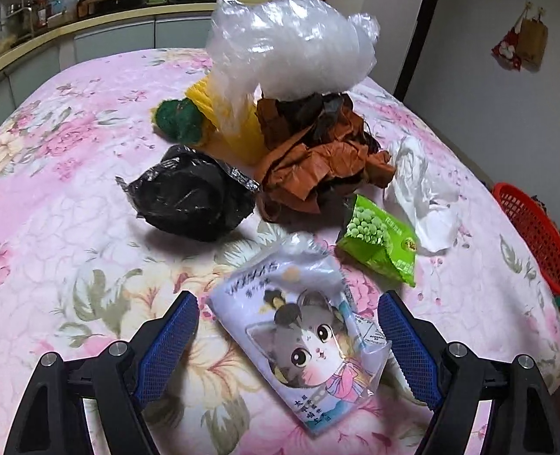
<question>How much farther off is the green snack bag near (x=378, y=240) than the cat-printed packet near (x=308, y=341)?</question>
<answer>45 millimeters</answer>
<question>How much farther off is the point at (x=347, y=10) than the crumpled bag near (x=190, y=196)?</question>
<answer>686 millimeters</answer>
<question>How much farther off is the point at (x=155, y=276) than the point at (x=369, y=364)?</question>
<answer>40 millimeters</answer>
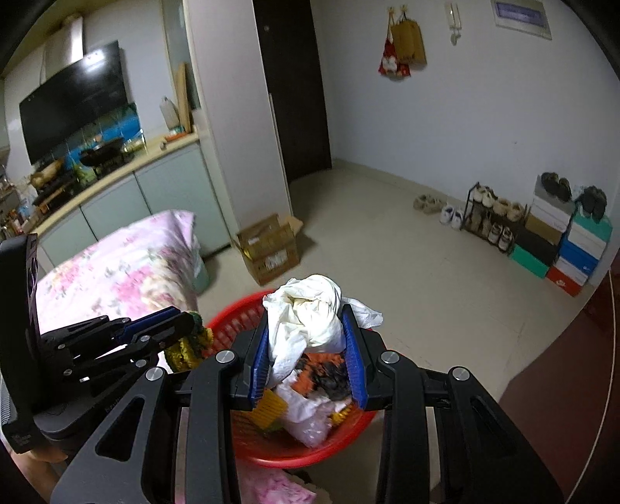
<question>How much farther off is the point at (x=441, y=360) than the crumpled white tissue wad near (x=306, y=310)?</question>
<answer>670 millimeters</answer>
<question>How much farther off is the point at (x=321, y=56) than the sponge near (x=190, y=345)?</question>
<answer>1502 millimeters</answer>
